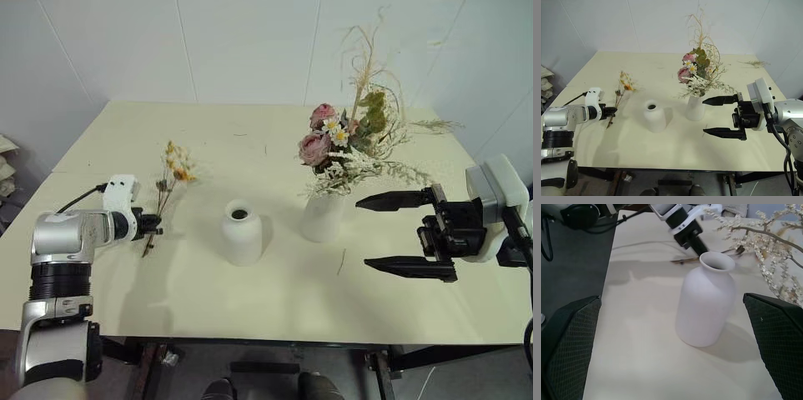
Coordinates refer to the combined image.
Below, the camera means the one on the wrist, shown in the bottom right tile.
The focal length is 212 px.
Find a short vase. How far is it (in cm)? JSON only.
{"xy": [706, 301], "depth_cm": 27.5}
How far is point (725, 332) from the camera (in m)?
0.351
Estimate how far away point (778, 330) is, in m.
0.075
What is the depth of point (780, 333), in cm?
7.4
